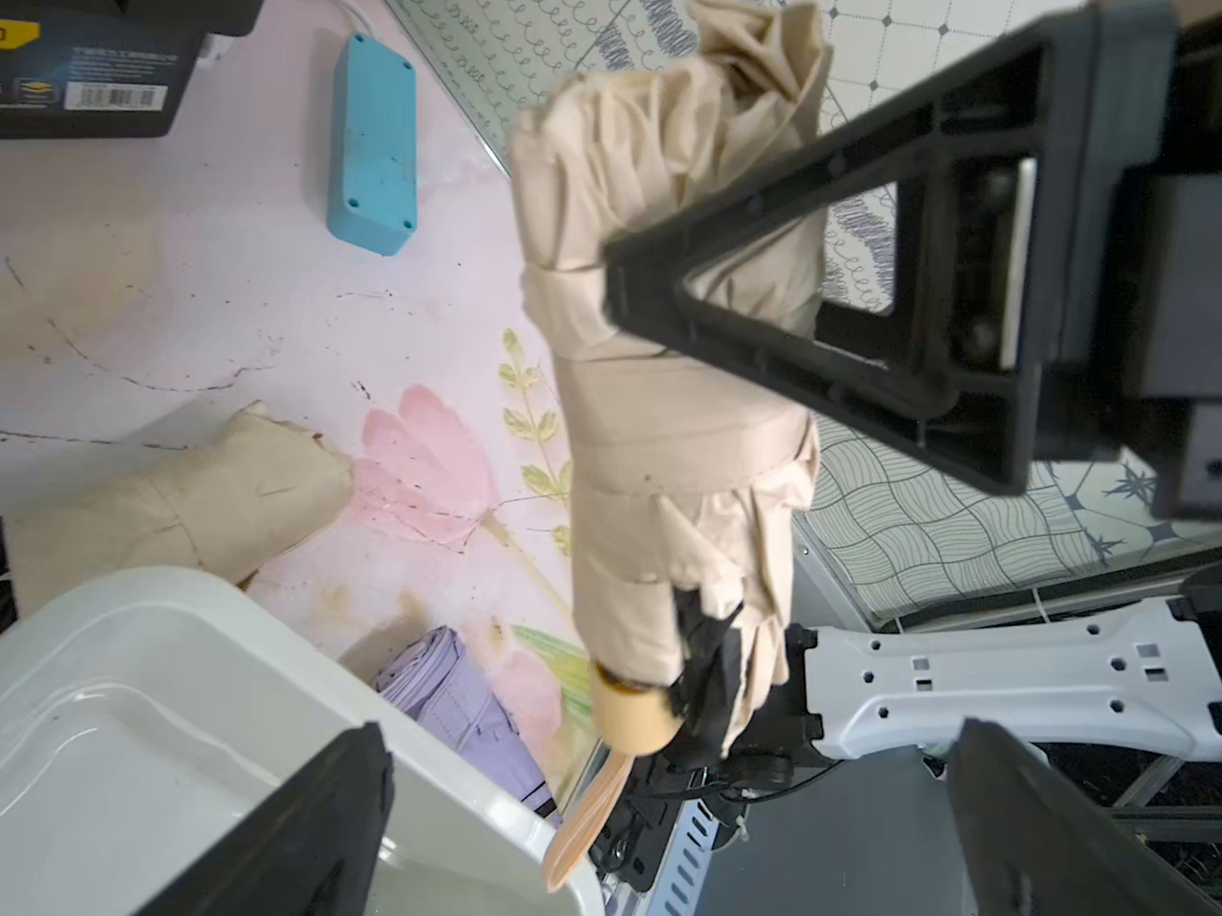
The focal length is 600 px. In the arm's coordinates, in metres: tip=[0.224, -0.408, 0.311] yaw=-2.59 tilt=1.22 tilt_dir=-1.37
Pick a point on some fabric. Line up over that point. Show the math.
Fabric: at (214, 511)
Going straight down, the gripper lands at: (231, 834)
Error right in the picture ≈ -0.059 m
Error up in the picture ≈ 0.109 m
Picture right, in the arm's axes = (cos(yaw), sin(yaw)) = (cos(-2.59), sin(-2.59)) = (-0.852, -0.524)
Picture up, in the arm's axes = (-sin(yaw), cos(yaw)) = (0.524, -0.852)
Move = error right × picture right + error up × picture up = -0.059 × (-0.852, -0.524) + 0.109 × (0.524, -0.852) = (0.107, -0.062) m
New position = tip + move = (0.224, -0.408) + (0.107, -0.062) = (0.331, -0.470) m
Length of the move = √(0.107² + (-0.062)²) = 0.124 m
Lined up before the move (within 0.02 m)? 0.124 ≥ 0.02, so no
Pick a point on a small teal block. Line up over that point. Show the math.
Small teal block: at (370, 209)
Going straight down, the gripper lands at: (231, 834)
Error right in the picture ≈ -0.049 m (measured in the arm's xy plane; from this camera angle, the point appears right of the landing spot)
Error up in the picture ≈ 0.333 m
Picture right, in the arm's axes = (cos(yaw), sin(yaw)) = (cos(-2.59), sin(-2.59)) = (-0.852, -0.524)
Picture up, in the arm's axes = (-sin(yaw), cos(yaw)) = (0.524, -0.852)
Move = error right × picture right + error up × picture up = -0.049 × (-0.852, -0.524) + 0.333 × (0.524, -0.852) = (0.216, -0.258) m
New position = tip + move = (0.224, -0.408) + (0.216, -0.258) = (0.440, -0.666) m
Length of the move = √(0.216² + (-0.258)²) = 0.336 m
Lined up before the move (within 0.02 m)? 0.336 ≥ 0.02, so no
